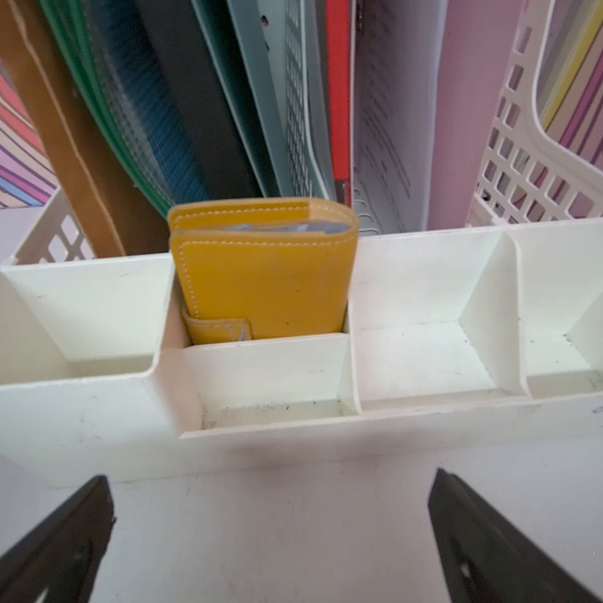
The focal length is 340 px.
width of the yellow wallet: 71 mm
front-most of the white desk organiser, the yellow wallet: the yellow wallet
